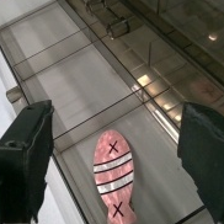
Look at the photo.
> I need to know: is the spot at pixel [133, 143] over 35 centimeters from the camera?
no
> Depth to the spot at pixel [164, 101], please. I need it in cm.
roughly 18.0 centimeters
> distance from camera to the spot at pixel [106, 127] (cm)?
roughly 17.5 centimeters
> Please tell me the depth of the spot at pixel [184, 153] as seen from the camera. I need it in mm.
roughly 95 millimeters
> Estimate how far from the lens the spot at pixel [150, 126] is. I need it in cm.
roughly 17.3 centimeters
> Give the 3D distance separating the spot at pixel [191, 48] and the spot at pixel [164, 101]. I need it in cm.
roughly 6.8 centimeters
